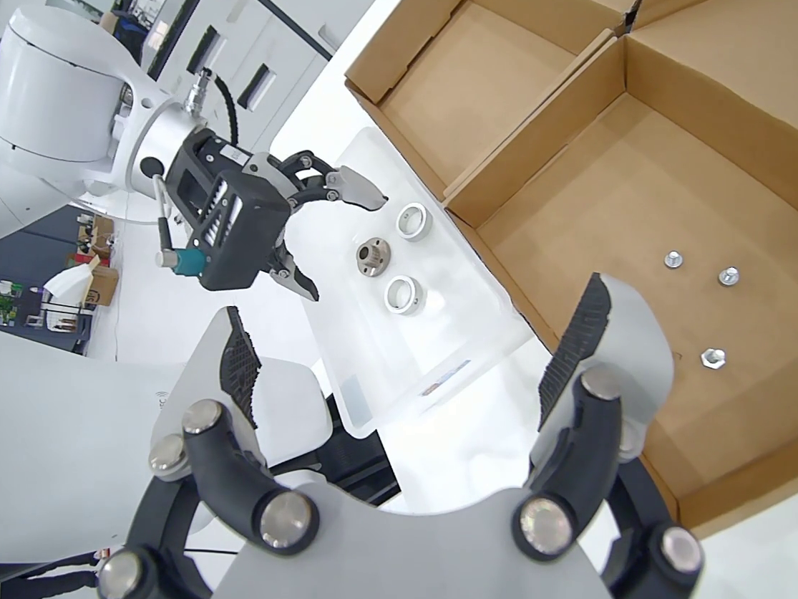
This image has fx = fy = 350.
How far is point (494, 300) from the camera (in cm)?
36.5
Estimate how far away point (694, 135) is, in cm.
28.4
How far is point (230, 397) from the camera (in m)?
0.088
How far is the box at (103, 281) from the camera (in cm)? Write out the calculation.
Real size ≈ 42.0 cm
Endpoints: (98, 305), (107, 267)
Size in pixels = √((107 - 98)² + (305 - 267)²) = 39 px
Depth = focal length · real size / size in pixels = 350 · 42.0 / 39 = 376.9 cm
